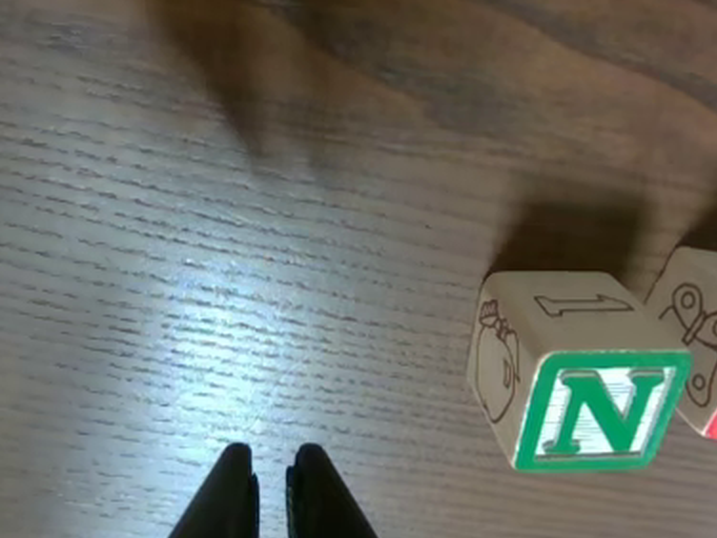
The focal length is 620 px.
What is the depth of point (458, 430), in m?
0.16
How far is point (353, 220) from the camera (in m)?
0.13
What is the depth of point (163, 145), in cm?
12.1
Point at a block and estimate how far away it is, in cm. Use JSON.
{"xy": [578, 365], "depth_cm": 11.3}
